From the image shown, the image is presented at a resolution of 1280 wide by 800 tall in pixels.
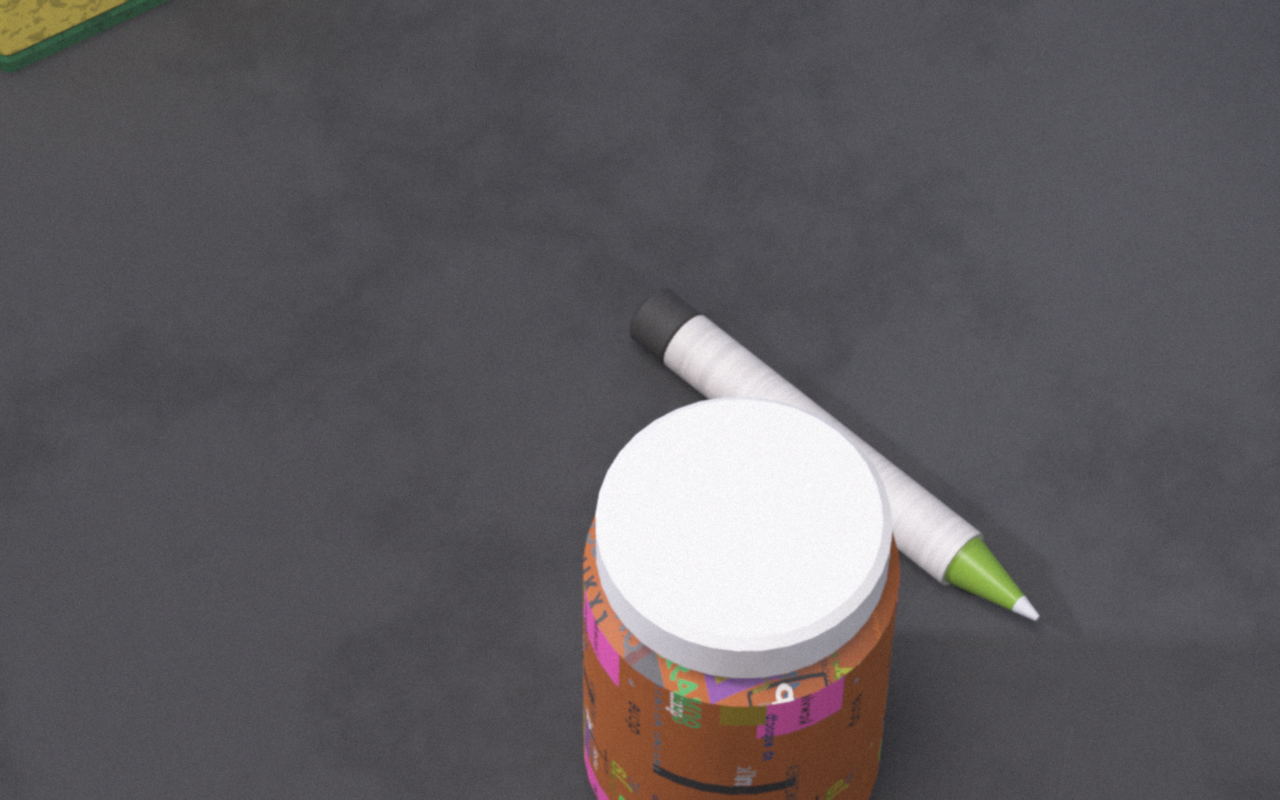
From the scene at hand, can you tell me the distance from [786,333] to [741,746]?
0.512ft

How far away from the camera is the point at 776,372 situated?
106.5cm

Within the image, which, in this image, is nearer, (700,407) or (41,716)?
(700,407)

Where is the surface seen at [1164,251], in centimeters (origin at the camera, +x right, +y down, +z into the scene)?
(12.2, -3.5, 108.4)

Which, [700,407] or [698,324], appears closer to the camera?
[700,407]

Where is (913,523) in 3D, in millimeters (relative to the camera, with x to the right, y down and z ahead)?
(60, 27, 1028)

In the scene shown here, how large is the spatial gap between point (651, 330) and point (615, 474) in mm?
129

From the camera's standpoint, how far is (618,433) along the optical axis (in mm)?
1056

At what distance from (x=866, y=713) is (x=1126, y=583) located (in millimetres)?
103

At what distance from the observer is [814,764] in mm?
955

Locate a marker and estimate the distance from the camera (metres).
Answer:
(910, 502), 1.030 metres

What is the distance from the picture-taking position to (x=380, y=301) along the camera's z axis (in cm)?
107.4

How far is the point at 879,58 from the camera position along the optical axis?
43.82 inches

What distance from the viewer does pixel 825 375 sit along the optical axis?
1.064 meters

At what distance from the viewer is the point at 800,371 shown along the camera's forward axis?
106.5cm

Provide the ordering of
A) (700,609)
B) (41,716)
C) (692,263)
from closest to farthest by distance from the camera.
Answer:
1. (700,609)
2. (41,716)
3. (692,263)

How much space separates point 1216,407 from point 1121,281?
0.040 metres

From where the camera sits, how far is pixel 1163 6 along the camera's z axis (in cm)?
112.2
